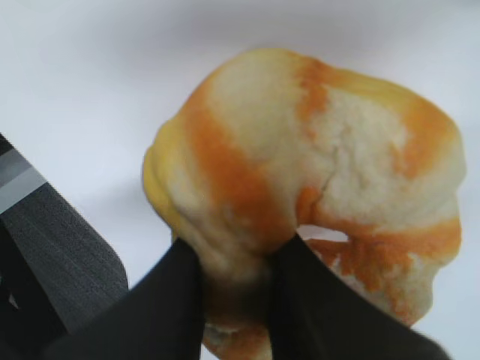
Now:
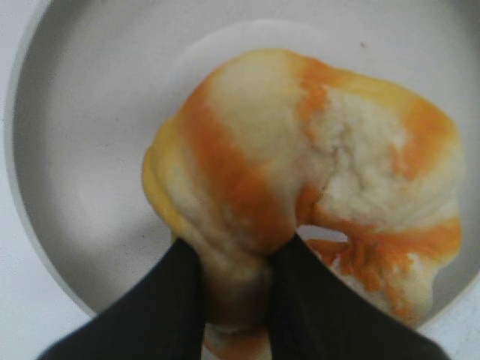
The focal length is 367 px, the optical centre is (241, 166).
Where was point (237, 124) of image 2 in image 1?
moved
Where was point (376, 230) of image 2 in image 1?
moved
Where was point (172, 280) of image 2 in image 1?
on the gripper
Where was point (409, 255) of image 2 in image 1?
moved
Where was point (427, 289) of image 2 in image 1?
moved
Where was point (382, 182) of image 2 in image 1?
moved
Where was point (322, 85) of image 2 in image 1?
moved
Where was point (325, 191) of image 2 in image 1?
moved
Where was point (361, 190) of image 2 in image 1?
moved
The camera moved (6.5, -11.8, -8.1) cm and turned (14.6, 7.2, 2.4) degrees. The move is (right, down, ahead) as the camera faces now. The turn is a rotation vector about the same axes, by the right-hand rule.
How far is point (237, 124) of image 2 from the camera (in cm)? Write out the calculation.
In image 1: it moved, so can't triangulate
Depth ~ 8.3 cm
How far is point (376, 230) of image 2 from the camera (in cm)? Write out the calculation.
In image 1: it moved, so can't triangulate
Depth ~ 9.3 cm
